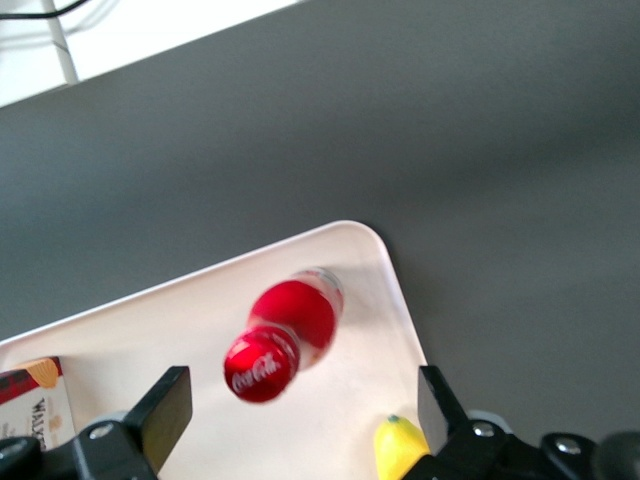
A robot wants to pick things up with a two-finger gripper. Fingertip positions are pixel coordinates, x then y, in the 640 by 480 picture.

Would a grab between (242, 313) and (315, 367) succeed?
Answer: Yes

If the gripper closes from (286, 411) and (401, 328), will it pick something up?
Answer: No

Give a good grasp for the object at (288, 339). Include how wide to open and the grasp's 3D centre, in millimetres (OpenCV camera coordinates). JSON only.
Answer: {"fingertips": [[228, 318], [314, 381]], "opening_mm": 52, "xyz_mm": [-26, 54, 189]}

